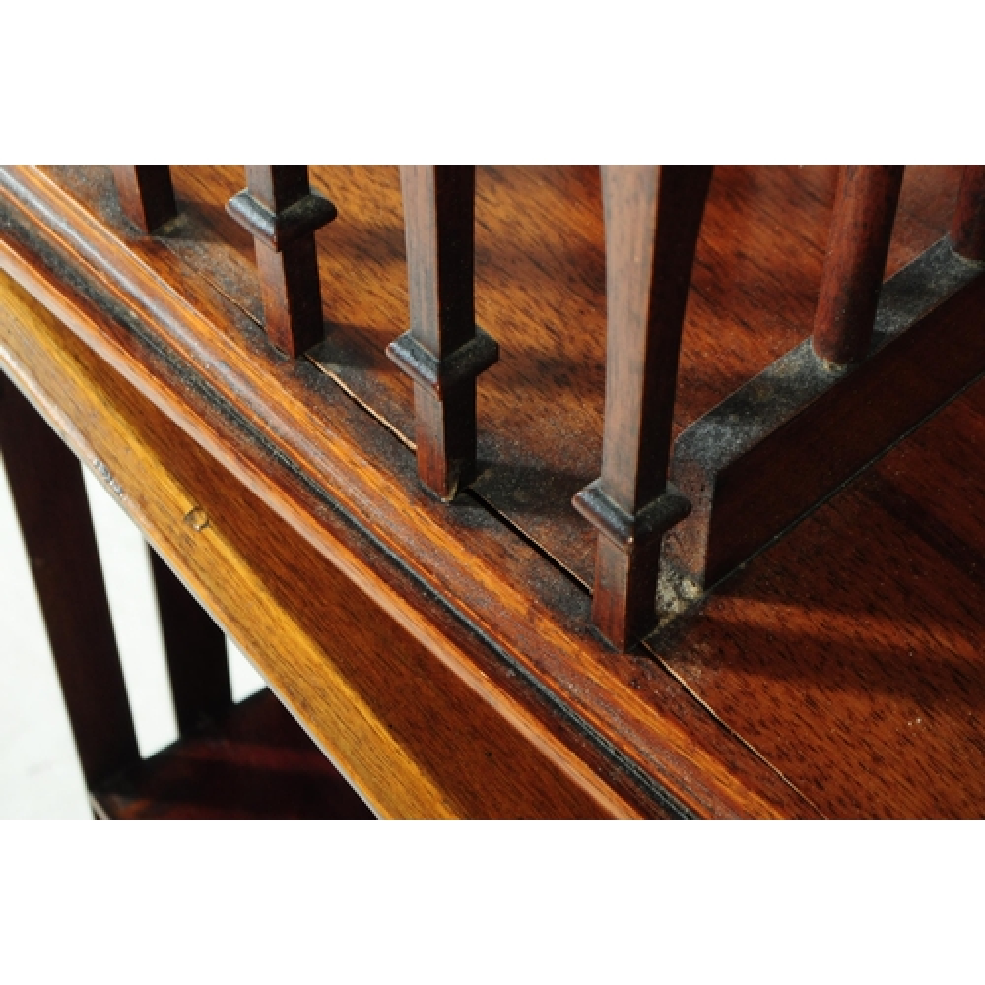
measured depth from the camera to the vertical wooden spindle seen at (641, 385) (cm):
51.4
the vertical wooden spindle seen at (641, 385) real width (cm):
1.5
